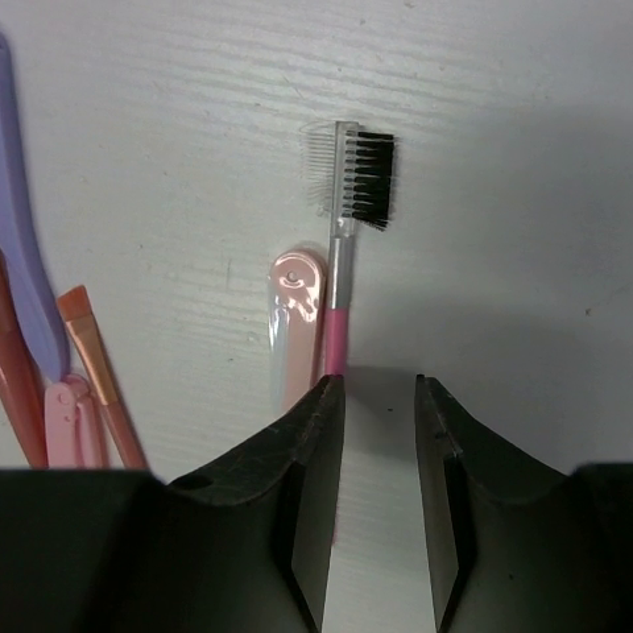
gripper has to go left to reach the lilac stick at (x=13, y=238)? yes
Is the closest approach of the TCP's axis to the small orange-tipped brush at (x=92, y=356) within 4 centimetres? no
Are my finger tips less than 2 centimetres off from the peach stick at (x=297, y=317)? no
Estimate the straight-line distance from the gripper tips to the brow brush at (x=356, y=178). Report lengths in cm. Approximately 5.8 centimetres.
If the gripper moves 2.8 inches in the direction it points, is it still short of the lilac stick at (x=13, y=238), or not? no
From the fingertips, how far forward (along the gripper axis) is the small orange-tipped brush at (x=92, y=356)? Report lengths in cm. The small orange-tipped brush at (x=92, y=356): 1.4 centimetres.
